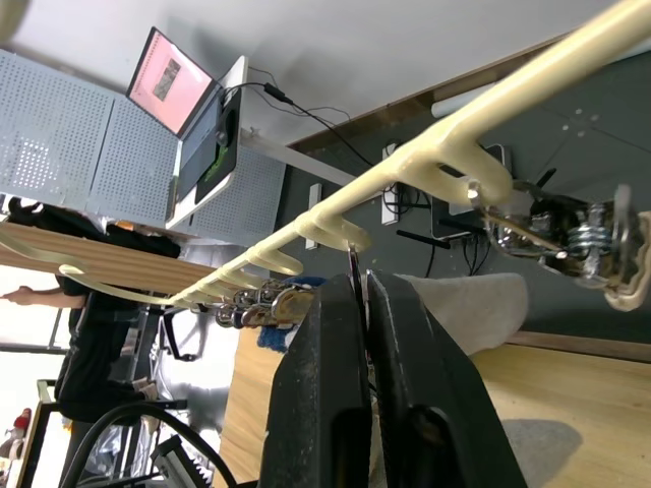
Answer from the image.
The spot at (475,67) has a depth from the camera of 1135 mm.
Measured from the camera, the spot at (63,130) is 1458 mm away.
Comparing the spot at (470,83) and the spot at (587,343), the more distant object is the spot at (470,83).
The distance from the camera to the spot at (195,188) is 1191 mm.
